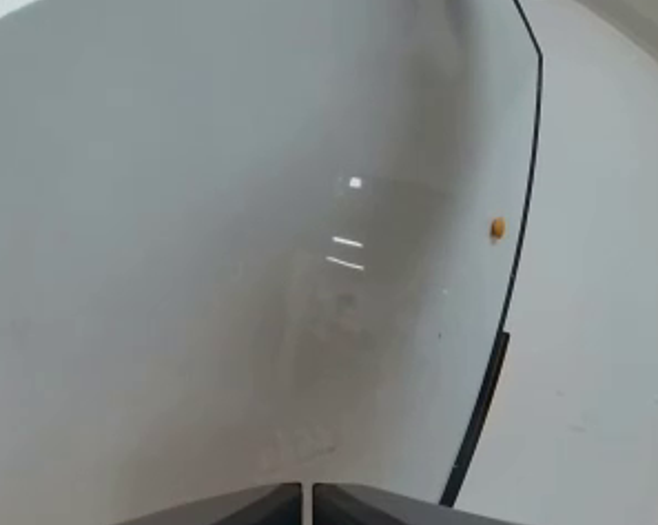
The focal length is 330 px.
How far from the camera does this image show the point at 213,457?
194 millimetres

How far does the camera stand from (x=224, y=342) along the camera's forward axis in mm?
197

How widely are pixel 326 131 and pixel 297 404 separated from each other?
8.07 inches

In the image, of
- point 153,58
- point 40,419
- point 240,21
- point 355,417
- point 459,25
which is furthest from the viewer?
point 459,25

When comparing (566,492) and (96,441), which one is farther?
(566,492)

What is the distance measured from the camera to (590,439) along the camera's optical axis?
2.532ft

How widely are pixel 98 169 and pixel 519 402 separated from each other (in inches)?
39.34

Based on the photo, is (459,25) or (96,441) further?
(459,25)

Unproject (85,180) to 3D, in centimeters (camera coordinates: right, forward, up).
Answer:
(-11.6, 14.0, 4.3)

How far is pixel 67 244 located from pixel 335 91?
20.3cm

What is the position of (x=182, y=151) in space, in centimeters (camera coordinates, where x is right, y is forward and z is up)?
(-7.8, 17.3, 6.2)

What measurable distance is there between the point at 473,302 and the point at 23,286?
46.5 centimetres

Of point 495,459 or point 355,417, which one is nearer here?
point 355,417

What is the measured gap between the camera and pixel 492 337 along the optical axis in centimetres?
50.8

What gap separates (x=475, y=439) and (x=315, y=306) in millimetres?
444

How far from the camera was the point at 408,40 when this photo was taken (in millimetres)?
297

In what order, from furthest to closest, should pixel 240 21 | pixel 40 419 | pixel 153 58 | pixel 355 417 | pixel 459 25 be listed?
1. pixel 459 25
2. pixel 355 417
3. pixel 240 21
4. pixel 153 58
5. pixel 40 419

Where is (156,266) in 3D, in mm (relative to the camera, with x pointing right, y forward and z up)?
(-92, 167, 0)

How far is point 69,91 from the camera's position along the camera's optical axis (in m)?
0.131

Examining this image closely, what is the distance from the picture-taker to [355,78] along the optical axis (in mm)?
255

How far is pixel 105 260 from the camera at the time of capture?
149 millimetres

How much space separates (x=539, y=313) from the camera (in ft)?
2.691

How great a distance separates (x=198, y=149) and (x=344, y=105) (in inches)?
4.82
